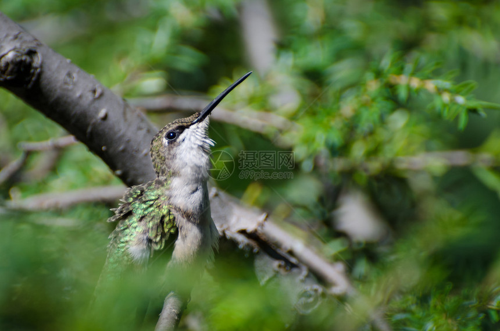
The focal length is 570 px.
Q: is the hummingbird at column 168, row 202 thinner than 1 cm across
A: Nope
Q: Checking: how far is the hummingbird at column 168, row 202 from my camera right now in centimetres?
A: Roughly 12.6 cm
